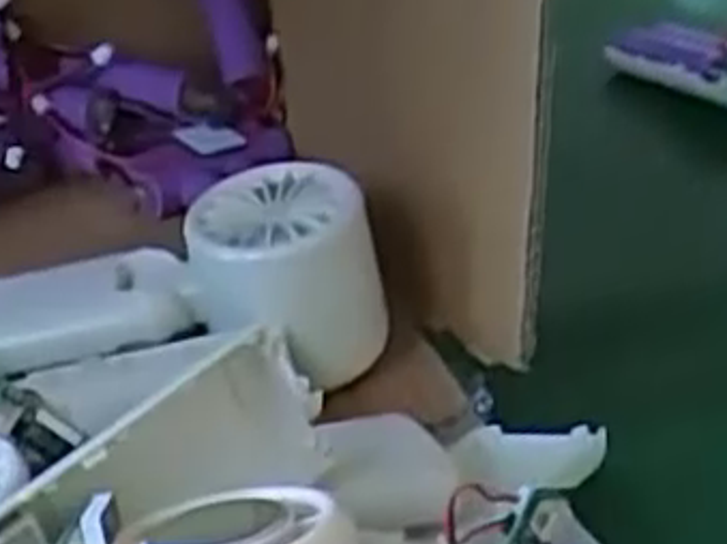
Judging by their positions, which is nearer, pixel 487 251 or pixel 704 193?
pixel 487 251

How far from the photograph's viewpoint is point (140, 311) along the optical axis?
424 mm

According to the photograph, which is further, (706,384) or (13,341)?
(706,384)

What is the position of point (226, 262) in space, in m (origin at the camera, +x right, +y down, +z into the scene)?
(-0.040, -0.003, 0.407)

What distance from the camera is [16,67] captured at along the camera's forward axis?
545 millimetres

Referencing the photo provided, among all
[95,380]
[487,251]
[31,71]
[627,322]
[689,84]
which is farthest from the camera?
[627,322]

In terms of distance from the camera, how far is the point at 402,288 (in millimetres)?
486

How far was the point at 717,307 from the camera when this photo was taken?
2.245 feet

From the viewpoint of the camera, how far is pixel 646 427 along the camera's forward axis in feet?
2.358

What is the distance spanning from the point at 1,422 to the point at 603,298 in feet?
1.460

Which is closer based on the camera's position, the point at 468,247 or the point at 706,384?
the point at 468,247

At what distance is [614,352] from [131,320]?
1.197ft

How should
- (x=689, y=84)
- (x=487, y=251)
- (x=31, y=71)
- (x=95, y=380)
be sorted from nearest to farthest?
(x=95, y=380) → (x=487, y=251) → (x=31, y=71) → (x=689, y=84)

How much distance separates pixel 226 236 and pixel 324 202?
0.102 feet

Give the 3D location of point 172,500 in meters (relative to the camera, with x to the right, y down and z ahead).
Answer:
(-0.043, 0.052, 0.318)

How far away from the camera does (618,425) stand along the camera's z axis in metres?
0.724

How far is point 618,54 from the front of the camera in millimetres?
702

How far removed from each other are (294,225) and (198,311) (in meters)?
0.045

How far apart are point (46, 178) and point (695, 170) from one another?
312 mm

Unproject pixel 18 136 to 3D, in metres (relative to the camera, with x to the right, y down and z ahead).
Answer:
(-0.132, -0.052, 0.535)

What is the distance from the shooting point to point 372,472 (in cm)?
36.6

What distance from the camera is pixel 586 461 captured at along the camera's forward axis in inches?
15.36

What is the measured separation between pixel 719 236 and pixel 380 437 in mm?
344
